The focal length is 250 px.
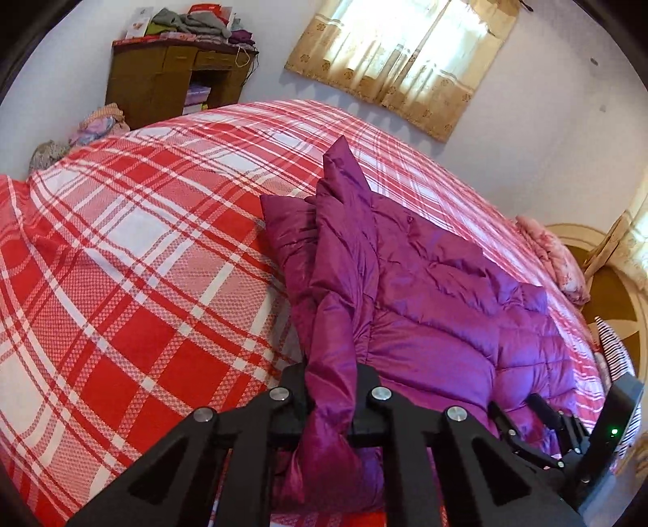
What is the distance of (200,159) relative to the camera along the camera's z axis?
25.3 centimetres

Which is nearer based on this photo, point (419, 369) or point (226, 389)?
point (226, 389)

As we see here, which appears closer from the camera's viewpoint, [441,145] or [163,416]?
[163,416]

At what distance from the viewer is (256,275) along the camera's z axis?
0.186 meters

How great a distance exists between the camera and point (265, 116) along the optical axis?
0.484 meters

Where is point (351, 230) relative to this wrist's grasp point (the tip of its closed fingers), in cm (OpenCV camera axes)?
(1.8, -6.7, 3.3)

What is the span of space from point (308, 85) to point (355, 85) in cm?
41.7

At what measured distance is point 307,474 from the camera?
6.7 cm

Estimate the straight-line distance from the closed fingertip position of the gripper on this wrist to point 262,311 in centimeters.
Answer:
6.0

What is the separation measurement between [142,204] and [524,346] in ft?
1.365

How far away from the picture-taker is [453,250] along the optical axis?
0.245 metres

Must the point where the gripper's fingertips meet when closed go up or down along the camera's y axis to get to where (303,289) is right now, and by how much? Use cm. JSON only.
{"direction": "up", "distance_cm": 2.9}

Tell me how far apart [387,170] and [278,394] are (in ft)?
1.909

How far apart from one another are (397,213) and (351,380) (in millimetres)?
217

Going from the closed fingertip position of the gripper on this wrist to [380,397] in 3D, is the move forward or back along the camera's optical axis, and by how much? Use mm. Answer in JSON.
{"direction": "back", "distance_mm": 53}

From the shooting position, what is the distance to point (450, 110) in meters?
1.516

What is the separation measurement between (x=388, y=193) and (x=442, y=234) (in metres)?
0.205

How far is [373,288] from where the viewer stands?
0.173 metres

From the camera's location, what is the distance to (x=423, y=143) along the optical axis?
5.944 ft

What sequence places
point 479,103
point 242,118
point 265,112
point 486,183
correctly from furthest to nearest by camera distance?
1. point 486,183
2. point 479,103
3. point 265,112
4. point 242,118

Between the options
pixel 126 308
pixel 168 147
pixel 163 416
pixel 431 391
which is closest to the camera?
pixel 163 416

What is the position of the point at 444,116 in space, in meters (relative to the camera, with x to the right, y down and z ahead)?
(0.978, -1.335, 1.567)

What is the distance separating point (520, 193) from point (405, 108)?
1392 mm

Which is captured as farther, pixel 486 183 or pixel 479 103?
pixel 486 183

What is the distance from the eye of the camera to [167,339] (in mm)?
125

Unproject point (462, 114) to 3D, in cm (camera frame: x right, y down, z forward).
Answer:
(115.7, -138.3, 152.8)

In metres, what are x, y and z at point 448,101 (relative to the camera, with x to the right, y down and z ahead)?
(1.002, -1.445, 1.472)
